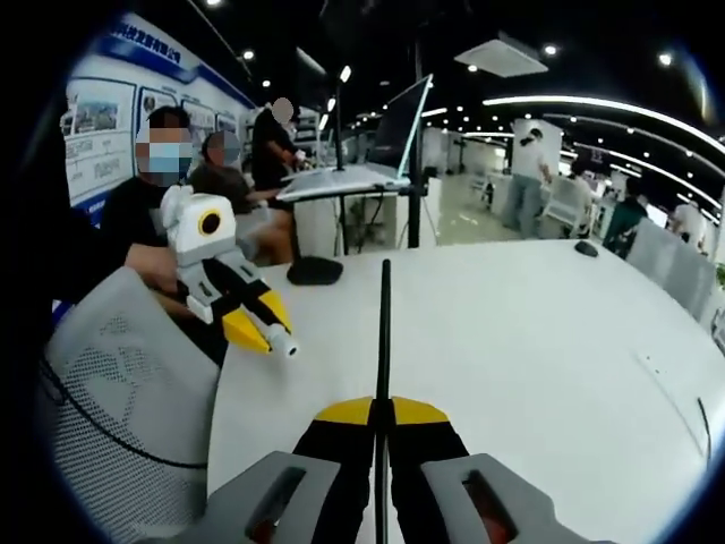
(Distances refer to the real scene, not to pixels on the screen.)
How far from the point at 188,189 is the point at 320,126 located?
15.268 feet

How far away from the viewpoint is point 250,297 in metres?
0.210

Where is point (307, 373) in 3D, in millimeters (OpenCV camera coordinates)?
(-70, 101, 241)

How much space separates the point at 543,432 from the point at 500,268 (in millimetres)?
363

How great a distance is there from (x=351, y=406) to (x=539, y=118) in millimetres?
5803

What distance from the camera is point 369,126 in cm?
446.1

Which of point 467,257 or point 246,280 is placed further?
point 467,257

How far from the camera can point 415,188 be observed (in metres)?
0.604

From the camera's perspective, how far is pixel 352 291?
1.262ft

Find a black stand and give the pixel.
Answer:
[385,340]

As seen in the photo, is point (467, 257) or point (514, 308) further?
point (467, 257)

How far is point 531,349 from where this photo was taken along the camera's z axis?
255 millimetres

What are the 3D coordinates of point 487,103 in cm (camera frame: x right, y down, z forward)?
(249.0, -380.3, 365.4)

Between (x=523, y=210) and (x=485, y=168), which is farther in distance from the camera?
(x=485, y=168)

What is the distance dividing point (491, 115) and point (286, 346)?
19.794ft

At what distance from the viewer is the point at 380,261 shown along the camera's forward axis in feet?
1.576

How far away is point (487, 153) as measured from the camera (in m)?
4.342

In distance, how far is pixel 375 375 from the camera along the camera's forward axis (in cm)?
24.1
